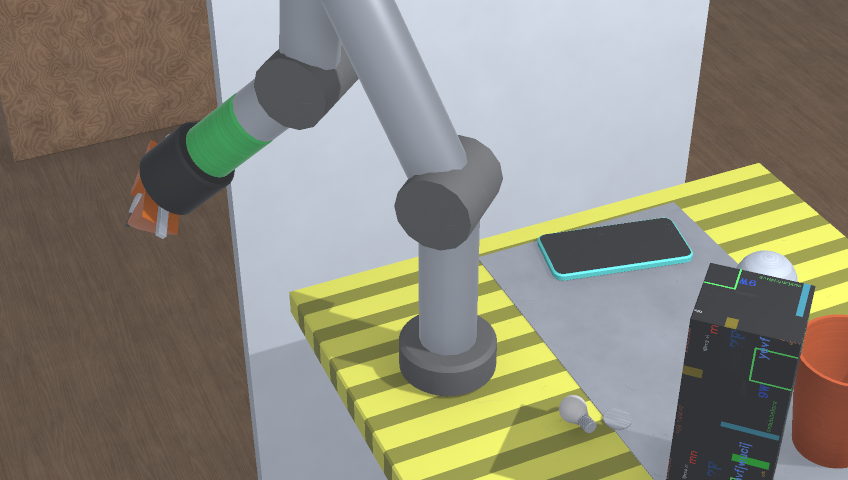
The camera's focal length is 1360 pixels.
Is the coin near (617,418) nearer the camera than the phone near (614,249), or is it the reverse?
coin

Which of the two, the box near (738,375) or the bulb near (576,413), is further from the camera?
bulb

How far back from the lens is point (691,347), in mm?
992

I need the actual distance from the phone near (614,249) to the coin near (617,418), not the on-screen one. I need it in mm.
232

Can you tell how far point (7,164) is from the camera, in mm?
2750

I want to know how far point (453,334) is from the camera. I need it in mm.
1170

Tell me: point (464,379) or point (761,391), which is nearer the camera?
point (761,391)

